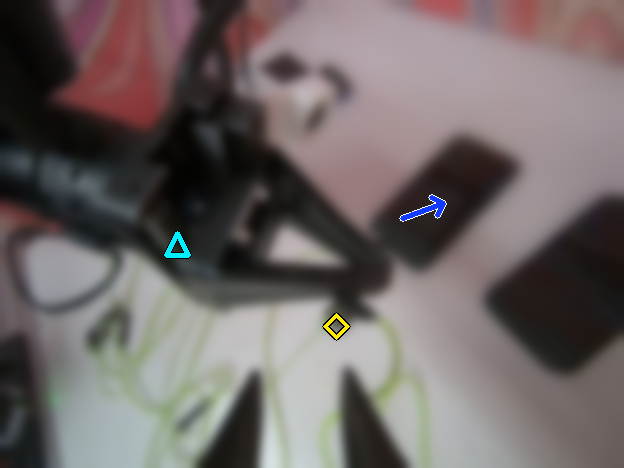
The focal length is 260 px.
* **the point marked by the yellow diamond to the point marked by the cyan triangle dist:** 7 inches.
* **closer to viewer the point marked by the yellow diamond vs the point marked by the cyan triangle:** The point marked by the cyan triangle.
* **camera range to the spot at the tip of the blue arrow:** 11 inches.
